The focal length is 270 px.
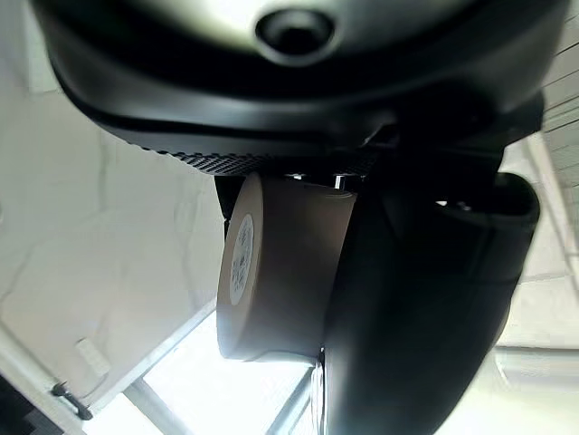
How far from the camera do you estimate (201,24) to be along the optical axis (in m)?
0.04

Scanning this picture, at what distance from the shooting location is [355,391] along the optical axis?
0.07 meters

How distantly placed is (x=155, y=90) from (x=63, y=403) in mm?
1515

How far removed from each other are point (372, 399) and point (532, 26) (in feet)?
0.26

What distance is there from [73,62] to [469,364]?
0.10m

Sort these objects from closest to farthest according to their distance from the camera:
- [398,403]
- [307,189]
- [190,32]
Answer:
1. [190,32]
2. [398,403]
3. [307,189]

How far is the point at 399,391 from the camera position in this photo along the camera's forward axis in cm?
6.5

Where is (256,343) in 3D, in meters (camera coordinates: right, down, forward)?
(-0.013, 0.033, 0.079)

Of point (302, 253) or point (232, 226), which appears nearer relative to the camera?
point (302, 253)

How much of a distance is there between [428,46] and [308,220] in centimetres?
5.1

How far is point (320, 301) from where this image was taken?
0.08m

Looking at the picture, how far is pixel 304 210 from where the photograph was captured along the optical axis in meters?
0.08

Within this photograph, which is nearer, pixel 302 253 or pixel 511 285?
pixel 511 285

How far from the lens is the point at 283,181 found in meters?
0.09

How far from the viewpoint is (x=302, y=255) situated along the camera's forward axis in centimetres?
8.1

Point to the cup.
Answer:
(280, 266)

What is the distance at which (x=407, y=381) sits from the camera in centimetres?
6.4

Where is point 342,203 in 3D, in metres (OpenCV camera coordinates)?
(0.013, -0.008, 0.087)
